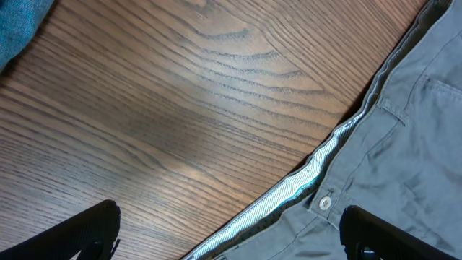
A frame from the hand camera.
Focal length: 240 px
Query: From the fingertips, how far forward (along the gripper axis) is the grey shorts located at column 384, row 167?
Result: 155 millimetres
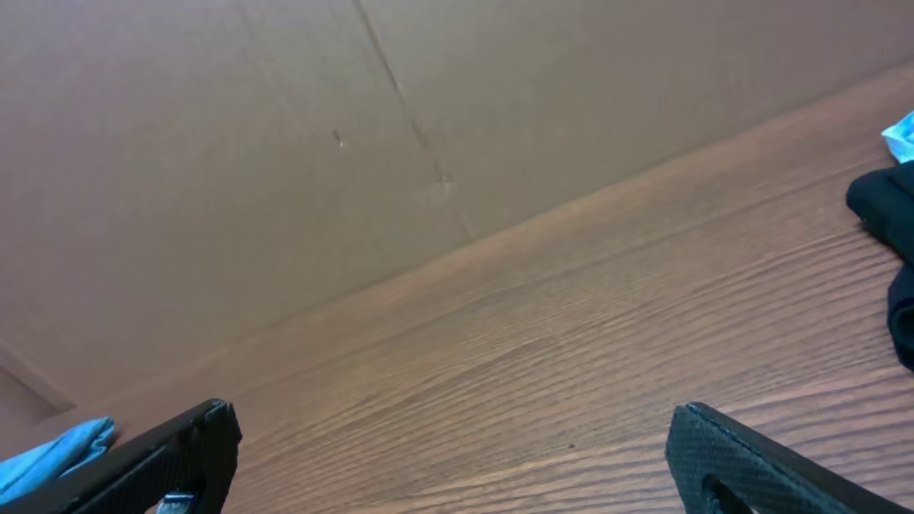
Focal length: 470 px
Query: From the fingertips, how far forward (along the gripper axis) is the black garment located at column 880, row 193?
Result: 238 millimetres
